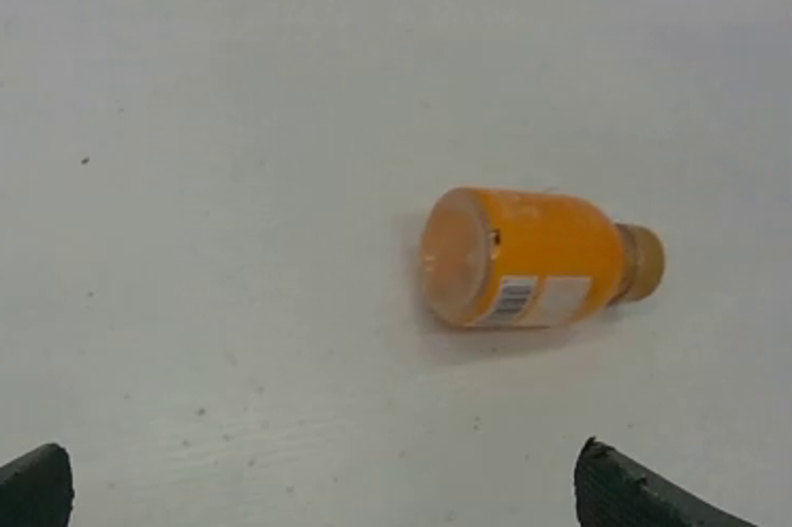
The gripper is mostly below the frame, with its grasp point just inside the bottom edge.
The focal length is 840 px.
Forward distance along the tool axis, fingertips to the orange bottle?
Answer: about 0.195 metres
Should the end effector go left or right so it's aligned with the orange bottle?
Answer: right
